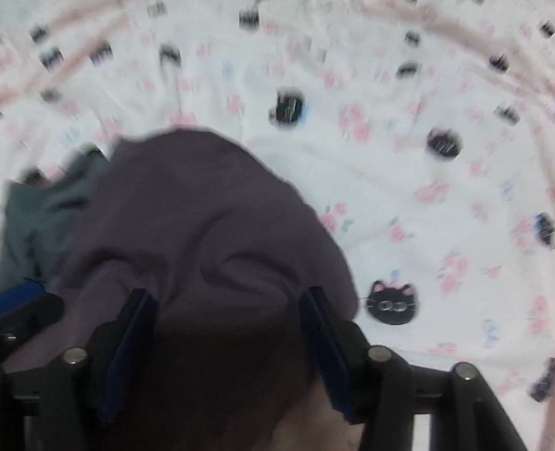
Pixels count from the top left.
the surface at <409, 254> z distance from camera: 6 inches
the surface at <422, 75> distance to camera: 11 inches
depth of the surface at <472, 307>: 6 inches
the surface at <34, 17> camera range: 11 inches
